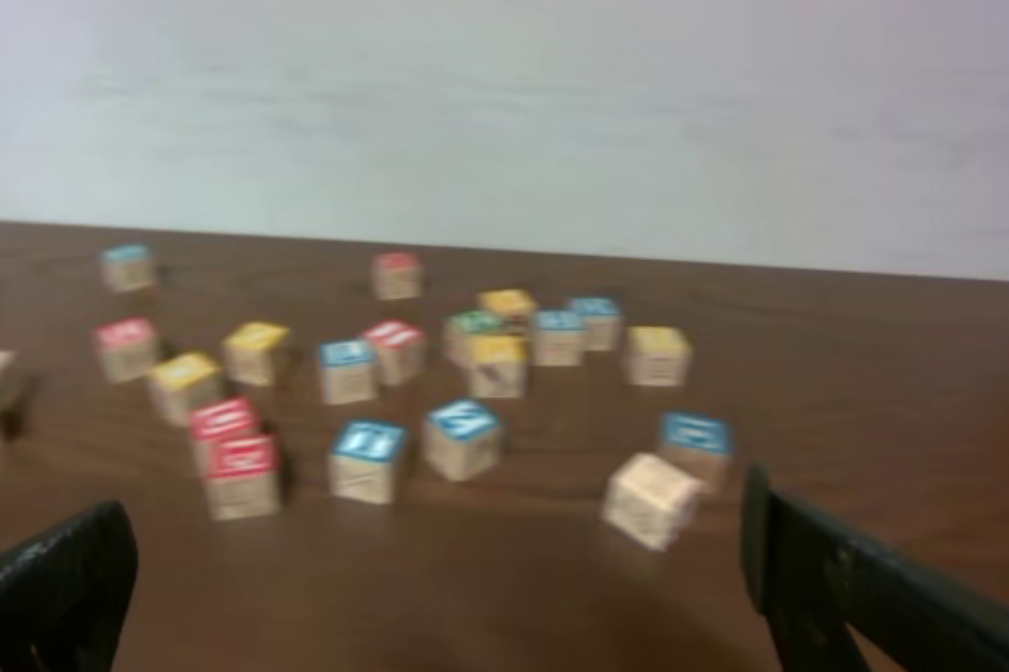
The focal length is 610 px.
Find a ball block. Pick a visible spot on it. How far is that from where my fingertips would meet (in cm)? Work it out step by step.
Where the fingertips would meet: pixel (432, 555), depth ~ 9.5 cm
Ball block: pixel (653, 493), depth ~ 29.4 cm
Forward = object depth - fingertip depth = 29.4 - 9.5 = 19.9 cm
Right of the fingertips ~ 10.7 cm
Down from the fingertips ~ 4.3 cm
Total distance = sqrt(forward**2 + right**2 + down**2) = sqrt(19.9**2 + 10.7**2 + 4.3**2) = 23.0 cm
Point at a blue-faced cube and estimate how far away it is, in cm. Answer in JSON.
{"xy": [694, 441], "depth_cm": 32.5}
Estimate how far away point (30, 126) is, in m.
0.607
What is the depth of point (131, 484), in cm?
33.2
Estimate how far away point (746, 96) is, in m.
0.522
